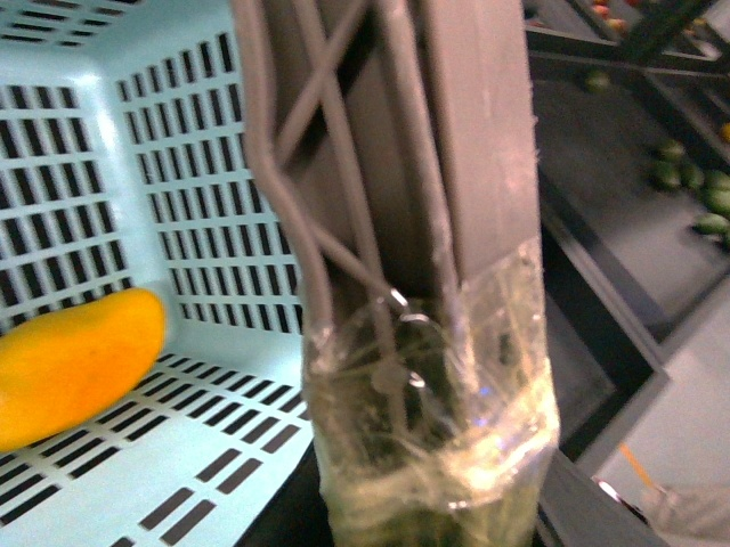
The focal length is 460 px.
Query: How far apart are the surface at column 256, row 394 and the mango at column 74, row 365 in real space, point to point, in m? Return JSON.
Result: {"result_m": 0.100}
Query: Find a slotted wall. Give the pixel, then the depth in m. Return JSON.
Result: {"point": [195, 149], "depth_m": 0.277}
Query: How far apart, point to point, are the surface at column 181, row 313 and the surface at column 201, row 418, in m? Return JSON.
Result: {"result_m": 0.100}
